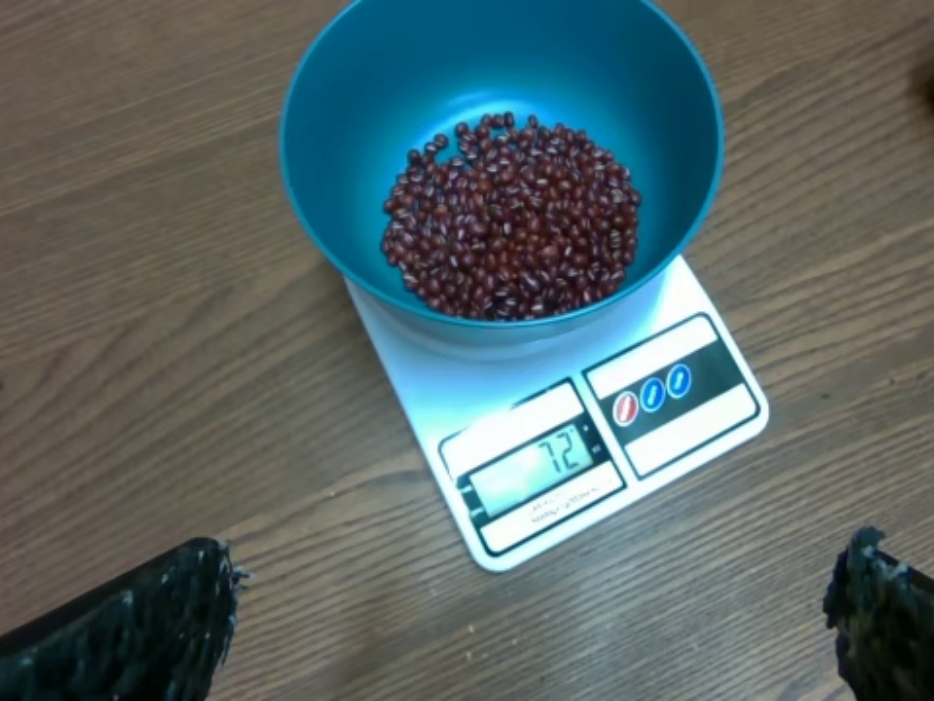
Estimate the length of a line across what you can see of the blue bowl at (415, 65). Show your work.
True size ~ 16.2 cm
Opposite edges: (283, 170), (718, 170)
Size in pixels = 718 - 283 = 435 px
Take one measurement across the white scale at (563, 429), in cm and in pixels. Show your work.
True size ~ 15.1 cm
Opposite edges: (415, 433), (701, 290)
Size in pixels = sqrt((701 - 415)**2 + (433 - 290)**2) = 320 px
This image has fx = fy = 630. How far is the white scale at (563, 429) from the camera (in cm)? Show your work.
Depth = focal length * true size / size in pixels = 630 * 15.1 / 320 = 29.7 cm
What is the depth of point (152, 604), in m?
0.08
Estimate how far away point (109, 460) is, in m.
0.29
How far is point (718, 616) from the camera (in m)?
0.28
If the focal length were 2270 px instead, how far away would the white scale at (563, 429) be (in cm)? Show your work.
Depth = focal length * true size / size in pixels = 2270 * 15.1 / 320 = 107.1 cm
